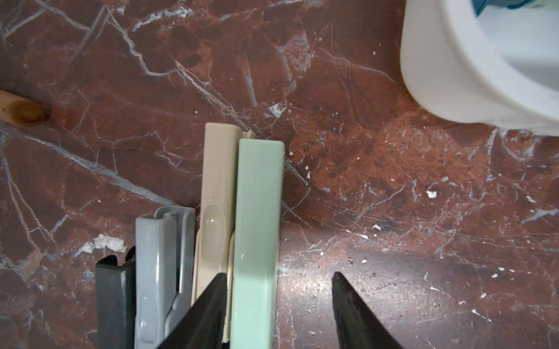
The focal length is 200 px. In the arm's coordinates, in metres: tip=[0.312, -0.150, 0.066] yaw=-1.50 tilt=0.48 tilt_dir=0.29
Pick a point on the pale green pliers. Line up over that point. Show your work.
Pale green pliers: pixel (255, 242)
Spot straight below the gripper: (286, 242)
Offset right in the picture: about -0.016 m
Offset up in the picture: about 0.011 m
Picture right, in the arm's axes = (cos(yaw), sin(yaw)) = (cos(-1.50), sin(-1.50)) = (0.071, -0.997)
Picture up, in the arm's axes = (-sin(yaw), cos(yaw)) = (0.997, 0.071)
Move = offset right * picture right + offset up * picture up = -0.016 * (0.071, -0.997) + 0.011 * (0.997, 0.071) = (0.010, 0.017) m
New position = tip + move = (0.312, -0.150) + (0.010, 0.017) = (0.322, -0.133) m
Distance to move = sqrt(0.010^2 + 0.017^2) = 0.01972 m
Lined up before the move (within 0.02 m)? 0.01972 < 0.02, so yes
